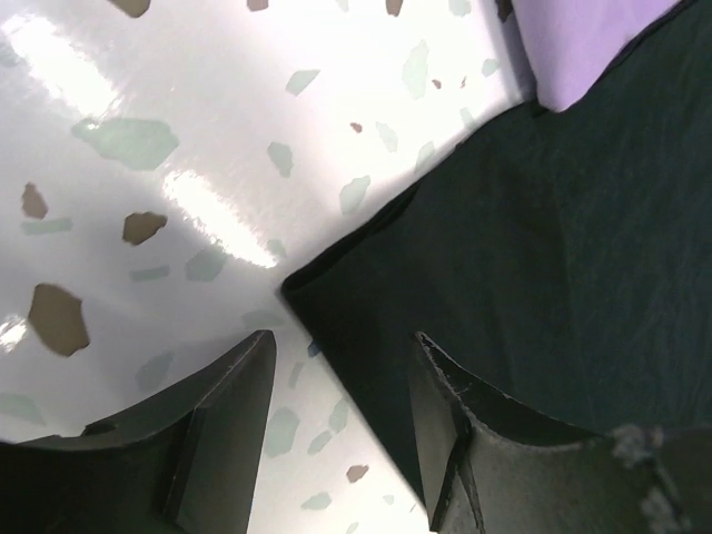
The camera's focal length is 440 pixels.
### What's the z-distance of the spot at (x=234, y=357) from the camera?
Looking through the camera, the spot at (x=234, y=357) is about 115 mm away.

### Tell which is farther away: the spot at (x=619, y=196) or the spot at (x=179, y=61).
Between the spot at (x=619, y=196) and the spot at (x=179, y=61), the one lying at greater depth is the spot at (x=619, y=196).

### Given 190 mm, is the spot at (x=152, y=141) nearer the camera than that?
Yes.

### Looking at this photo, what's the depth of the spot at (x=45, y=125)?
Seen from the camera, the spot at (x=45, y=125) lies at a depth of 107 mm.

### How far is the spot at (x=536, y=88) located from the spot at (x=45, y=125)?
Between the spot at (x=536, y=88) and the spot at (x=45, y=125), the distance is 194 mm.

### From where the camera is, is the spot at (x=536, y=88) the more distant one compared to the spot at (x=165, y=411)?
Yes.

